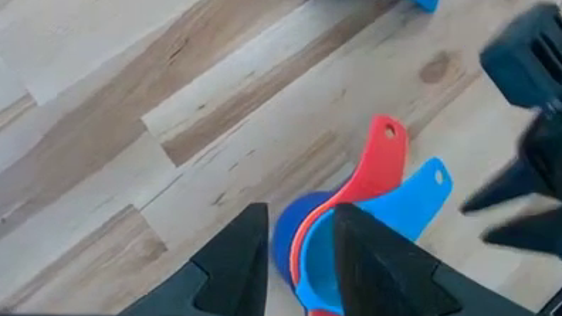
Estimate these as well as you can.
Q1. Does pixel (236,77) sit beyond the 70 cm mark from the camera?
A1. No.

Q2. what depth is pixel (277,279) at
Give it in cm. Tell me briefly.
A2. Roughly 36.1 cm.

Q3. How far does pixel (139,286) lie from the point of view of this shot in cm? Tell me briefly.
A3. The depth is 32.8 cm.

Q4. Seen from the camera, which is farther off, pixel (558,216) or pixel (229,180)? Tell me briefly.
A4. Pixel (229,180) is the farther one.

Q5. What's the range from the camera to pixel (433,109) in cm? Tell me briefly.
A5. It's about 39.7 cm away.

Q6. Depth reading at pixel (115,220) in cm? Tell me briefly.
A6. 32.0 cm or so.

